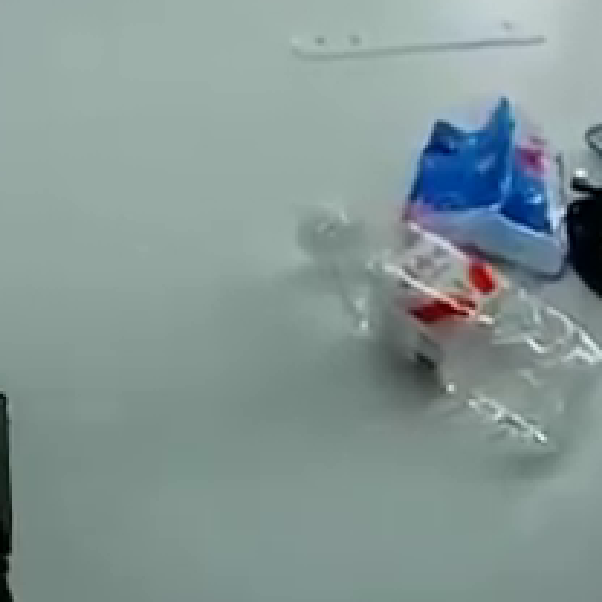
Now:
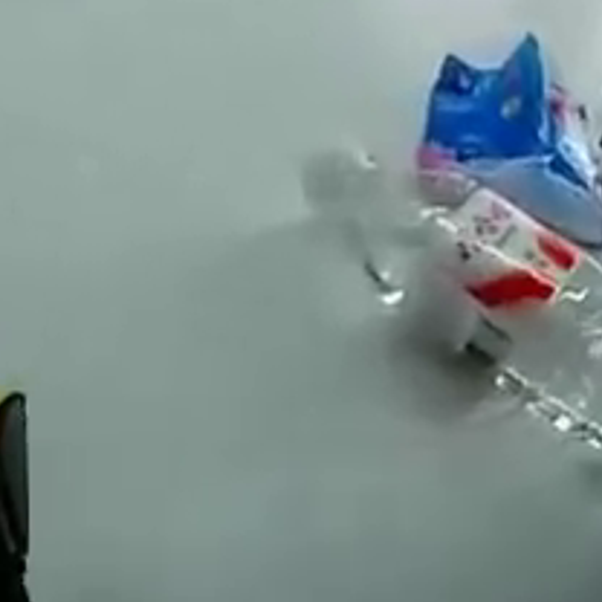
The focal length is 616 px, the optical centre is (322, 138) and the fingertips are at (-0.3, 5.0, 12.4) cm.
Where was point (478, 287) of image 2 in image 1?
[415, 311]
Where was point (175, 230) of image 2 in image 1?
[197, 278]
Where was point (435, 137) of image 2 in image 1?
[420, 194]
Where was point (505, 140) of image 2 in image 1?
[475, 192]
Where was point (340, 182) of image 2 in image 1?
[322, 236]
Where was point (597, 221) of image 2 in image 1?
[555, 255]
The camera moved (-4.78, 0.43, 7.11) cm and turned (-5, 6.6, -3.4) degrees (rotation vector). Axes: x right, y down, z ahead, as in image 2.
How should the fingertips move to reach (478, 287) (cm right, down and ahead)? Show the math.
Same point in image 1: (415, 311)
Lens distortion: small
Corrected for the turn = (415, 311) rotated by (5, -6.6, 3.4) degrees = (334, 256)
Disparity in x = 334 − 478 = -144 px
Pixels from centre = 334 − 322 = 12 px
Depth = (focal length × move right − pixels from centre × move ahead) ÷ disparity = (616 × (-4.78) − 12 × 7.11) ÷ (-144) = (-2944.48 − 85.32) ÷ (-144) = -3029.8 ÷ (-144) = 21.0 cm
Right of the camera ≈ 5.6 cm
Down from the camera ≈ 5.3 cm
From the fingertips = (right, down, depth) − fingertips = (5.6, 5.3, 21.0) − (-0.3, 5.0, 12.4) = (5.9, 0.3, 8.6) cm
If I closed now, would that point be between the fingertips? no
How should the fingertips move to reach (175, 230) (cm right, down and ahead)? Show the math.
Same point in image 1: (197, 278)
Lens distortion: small
Corrected for the turn = (197, 278) rotated by (5, -6.6, 3.4) degrees = (117, 216)
Disparity in x = 117 − 175 = -58 px
Pixels from centre = 117 − 322 = -205 px
Depth = (focal length × move right − pixels from centre × move ahead) ÷ disparity = (616 × (-4.78) − (-205) × 7.11) ÷ (-58) = (-2944.48 − (-1457.55)) ÷ (-58) = -1486.93 ÷ (-58) = 25.6 cm
Right of the camera ≈ -6.3 cm
Down from the camera ≈ 3.9 cm
From the fingertips = (right, down, depth) − fingertips = (-6.3, 3.9, 25.6) − (-0.3, 5.0, 12.4) = (-6.0, -1.1, 13.2) cm
If I closed now, would that point be between the fingertips? no
